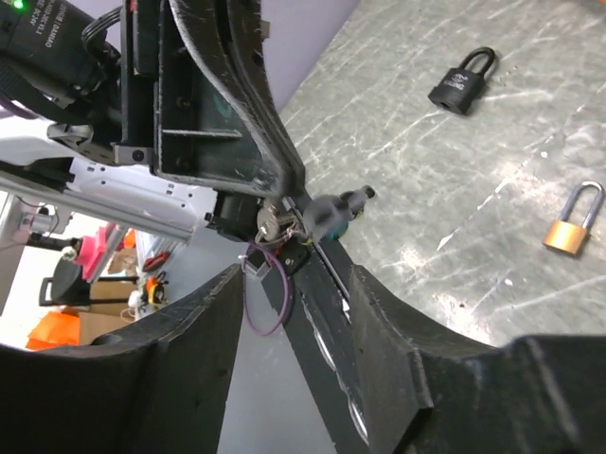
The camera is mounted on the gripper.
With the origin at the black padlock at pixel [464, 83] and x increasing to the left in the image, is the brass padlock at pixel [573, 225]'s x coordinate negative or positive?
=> Negative
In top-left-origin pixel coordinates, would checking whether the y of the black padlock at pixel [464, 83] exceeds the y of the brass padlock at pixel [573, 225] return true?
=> No
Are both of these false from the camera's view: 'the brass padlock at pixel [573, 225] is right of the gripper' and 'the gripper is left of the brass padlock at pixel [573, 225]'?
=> No
